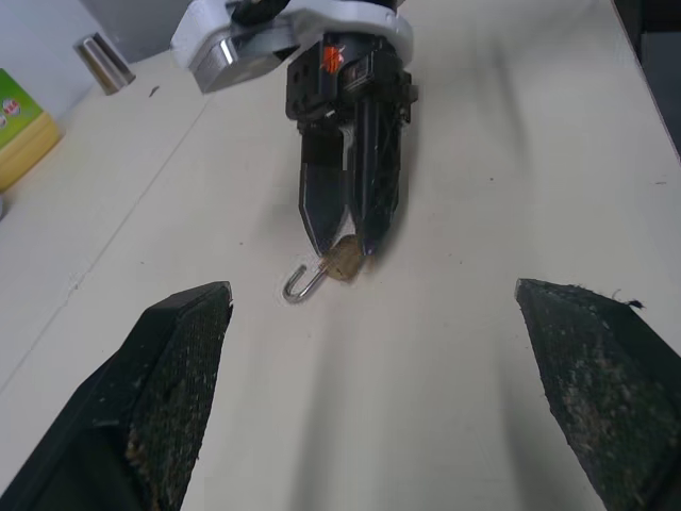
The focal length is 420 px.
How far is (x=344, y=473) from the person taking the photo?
6.00 inches

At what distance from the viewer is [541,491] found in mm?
126

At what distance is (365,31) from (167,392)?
17.6cm

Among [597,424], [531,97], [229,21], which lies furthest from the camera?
[531,97]

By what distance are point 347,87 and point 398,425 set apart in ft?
0.470

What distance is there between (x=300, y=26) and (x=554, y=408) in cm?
16.7

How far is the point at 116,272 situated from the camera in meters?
0.307

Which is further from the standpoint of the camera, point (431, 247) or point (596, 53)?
point (596, 53)

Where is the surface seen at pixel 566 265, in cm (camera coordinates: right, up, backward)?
(9.3, -0.3, -17.0)

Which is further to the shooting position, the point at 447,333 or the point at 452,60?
the point at 452,60

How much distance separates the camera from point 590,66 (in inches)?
9.90

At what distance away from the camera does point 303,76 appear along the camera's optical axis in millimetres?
196

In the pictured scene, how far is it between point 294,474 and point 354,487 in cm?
2.5

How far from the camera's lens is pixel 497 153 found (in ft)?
0.757

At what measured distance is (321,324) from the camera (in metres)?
0.200

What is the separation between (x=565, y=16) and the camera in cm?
29.7

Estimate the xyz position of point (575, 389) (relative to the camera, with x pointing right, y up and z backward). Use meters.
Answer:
(0.044, -0.024, -0.077)

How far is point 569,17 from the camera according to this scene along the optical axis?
29.4 centimetres

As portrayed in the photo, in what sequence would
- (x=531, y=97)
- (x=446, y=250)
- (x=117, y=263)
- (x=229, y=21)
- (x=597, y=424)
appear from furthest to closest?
1. (x=117, y=263)
2. (x=531, y=97)
3. (x=446, y=250)
4. (x=229, y=21)
5. (x=597, y=424)

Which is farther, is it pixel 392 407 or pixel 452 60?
pixel 452 60

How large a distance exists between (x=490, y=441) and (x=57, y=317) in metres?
0.300

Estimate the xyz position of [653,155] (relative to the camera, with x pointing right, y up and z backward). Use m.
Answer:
(0.146, 0.048, -0.191)

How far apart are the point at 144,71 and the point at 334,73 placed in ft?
2.064
